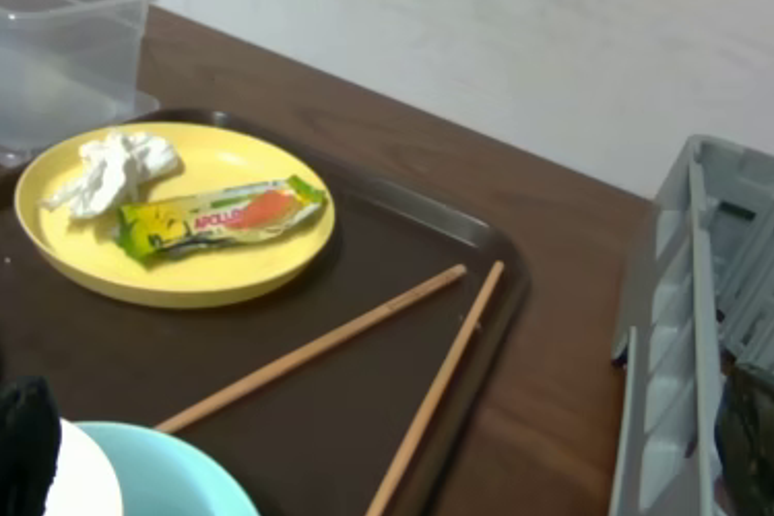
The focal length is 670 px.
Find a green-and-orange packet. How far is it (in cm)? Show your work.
Pixel: (240, 215)
Edges: (119, 235), (325, 200)
Size in the image = sqrt((325 - 119)^2 + (235 - 200)^2) = 209 px
Physical size: about 12.7 cm
Distance from the camera = focal length * physical size / size in the image = 670 * 12.7 / 209 = 40.7 cm
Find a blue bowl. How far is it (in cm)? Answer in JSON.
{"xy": [188, 512], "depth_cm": 21.6}
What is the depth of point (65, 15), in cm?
40.0
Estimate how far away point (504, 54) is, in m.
0.600
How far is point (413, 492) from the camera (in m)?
0.282
